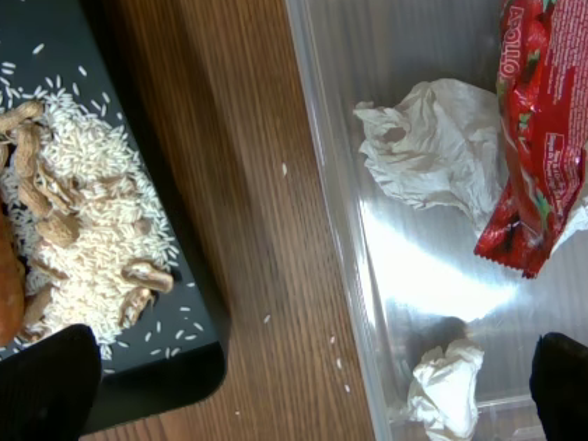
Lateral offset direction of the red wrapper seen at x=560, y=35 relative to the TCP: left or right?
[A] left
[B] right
B
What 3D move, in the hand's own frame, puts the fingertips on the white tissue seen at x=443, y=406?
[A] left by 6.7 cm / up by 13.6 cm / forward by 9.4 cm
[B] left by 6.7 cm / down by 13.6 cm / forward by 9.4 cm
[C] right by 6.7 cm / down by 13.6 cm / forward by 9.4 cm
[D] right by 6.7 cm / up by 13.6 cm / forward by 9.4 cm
C
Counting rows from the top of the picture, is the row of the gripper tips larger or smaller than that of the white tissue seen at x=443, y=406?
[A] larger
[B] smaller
B
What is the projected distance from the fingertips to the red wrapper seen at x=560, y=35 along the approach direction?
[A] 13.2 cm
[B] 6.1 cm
A
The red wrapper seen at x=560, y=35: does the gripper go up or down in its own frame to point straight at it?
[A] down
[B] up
B
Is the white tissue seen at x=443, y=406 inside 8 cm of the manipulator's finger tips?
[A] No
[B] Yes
A
